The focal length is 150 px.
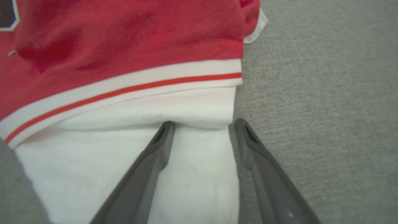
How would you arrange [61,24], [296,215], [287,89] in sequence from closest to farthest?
1. [296,215]
2. [61,24]
3. [287,89]

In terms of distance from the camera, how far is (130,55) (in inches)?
3.43

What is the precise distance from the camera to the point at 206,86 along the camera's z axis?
0.304ft

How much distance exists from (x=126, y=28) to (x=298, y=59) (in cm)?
11.6

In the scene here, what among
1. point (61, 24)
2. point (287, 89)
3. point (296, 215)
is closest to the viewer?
point (296, 215)

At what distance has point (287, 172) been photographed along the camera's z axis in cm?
8.4

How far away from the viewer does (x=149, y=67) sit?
0.09 metres

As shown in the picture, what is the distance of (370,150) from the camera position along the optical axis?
0.276 ft

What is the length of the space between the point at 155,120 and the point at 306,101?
0.10m

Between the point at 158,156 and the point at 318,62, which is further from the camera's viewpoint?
the point at 318,62

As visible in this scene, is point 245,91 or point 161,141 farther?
point 245,91

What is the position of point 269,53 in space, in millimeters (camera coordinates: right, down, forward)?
(53, -44, 115)

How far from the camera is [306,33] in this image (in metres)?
0.12

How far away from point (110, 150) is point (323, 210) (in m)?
0.12

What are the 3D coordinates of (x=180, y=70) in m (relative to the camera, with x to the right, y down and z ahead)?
(-0.011, -0.025, 0.092)

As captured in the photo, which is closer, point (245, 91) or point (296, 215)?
point (296, 215)

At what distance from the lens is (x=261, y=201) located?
0.07m

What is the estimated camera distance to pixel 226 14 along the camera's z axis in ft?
0.26

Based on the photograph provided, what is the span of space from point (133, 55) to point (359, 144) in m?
0.14

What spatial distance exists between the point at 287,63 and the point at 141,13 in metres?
0.10

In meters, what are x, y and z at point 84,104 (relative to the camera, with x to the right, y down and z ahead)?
(-0.068, -0.004, 0.089)

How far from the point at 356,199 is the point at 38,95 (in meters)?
0.19

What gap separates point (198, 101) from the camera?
90 millimetres
